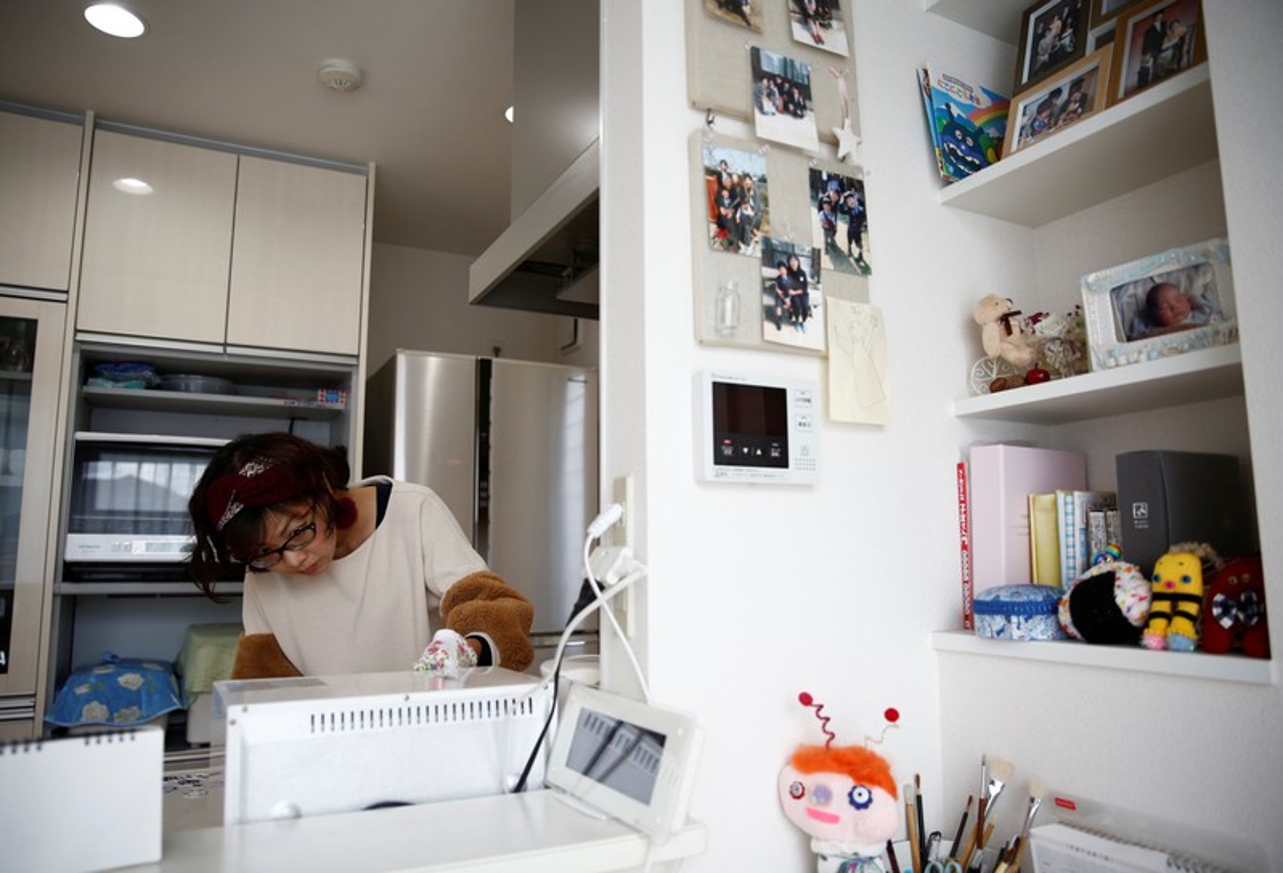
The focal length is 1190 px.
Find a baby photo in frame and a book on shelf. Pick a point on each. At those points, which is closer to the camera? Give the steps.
Baby photo in frame: pixel (1160, 305), depth ≈ 161.0 cm
Book on shelf: pixel (965, 546), depth ≈ 185.7 cm
Comparison: 161.0 < 185.7
Closer to the camera: baby photo in frame
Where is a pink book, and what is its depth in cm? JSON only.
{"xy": [1012, 506], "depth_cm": 180.8}
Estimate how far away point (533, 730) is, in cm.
159.4
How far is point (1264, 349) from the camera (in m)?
1.398
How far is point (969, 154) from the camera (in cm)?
196.6
